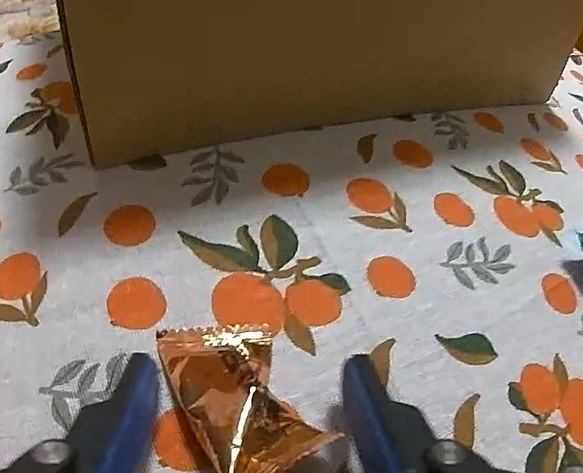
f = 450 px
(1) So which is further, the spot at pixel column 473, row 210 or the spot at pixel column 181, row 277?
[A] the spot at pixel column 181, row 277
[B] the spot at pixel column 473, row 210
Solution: B
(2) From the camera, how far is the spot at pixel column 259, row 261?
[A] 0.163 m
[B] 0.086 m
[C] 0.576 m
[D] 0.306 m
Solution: A
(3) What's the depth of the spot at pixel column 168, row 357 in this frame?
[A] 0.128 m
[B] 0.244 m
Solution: A
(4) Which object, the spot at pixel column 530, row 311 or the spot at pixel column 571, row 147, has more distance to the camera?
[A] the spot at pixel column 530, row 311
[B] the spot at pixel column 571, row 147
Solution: B
